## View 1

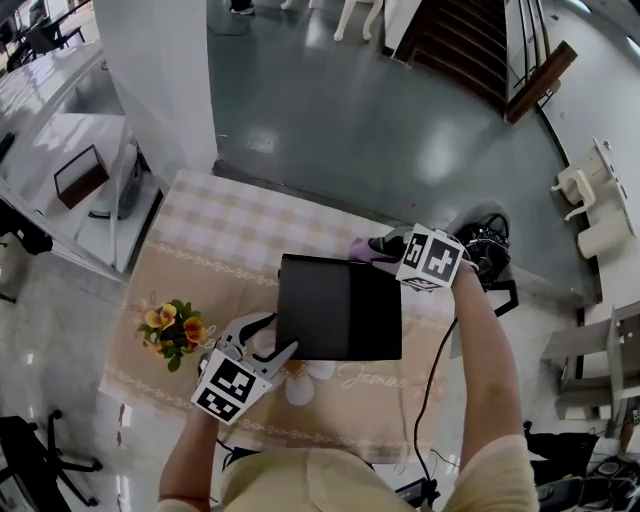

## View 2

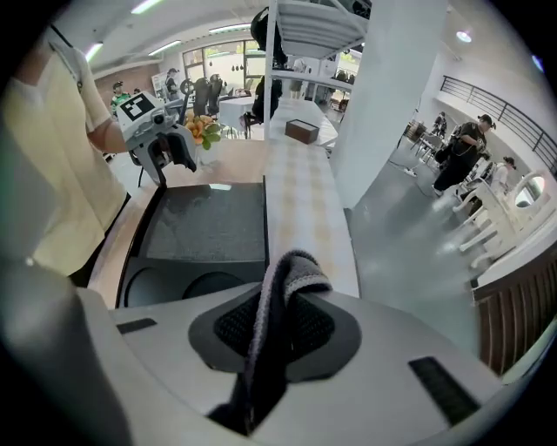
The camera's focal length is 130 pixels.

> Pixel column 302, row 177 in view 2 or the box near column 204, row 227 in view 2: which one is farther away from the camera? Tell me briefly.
I'd go with pixel column 302, row 177 in view 2.
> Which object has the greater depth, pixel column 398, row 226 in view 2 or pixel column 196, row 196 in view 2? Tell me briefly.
The farther one is pixel column 398, row 226 in view 2.
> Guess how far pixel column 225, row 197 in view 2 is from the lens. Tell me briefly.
I'd say 0.207 meters.
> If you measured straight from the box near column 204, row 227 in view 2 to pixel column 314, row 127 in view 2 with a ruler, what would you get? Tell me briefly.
Straight line: 0.954 meters.
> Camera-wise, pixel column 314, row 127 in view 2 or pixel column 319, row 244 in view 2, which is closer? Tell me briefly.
Pixel column 319, row 244 in view 2 is nearer.
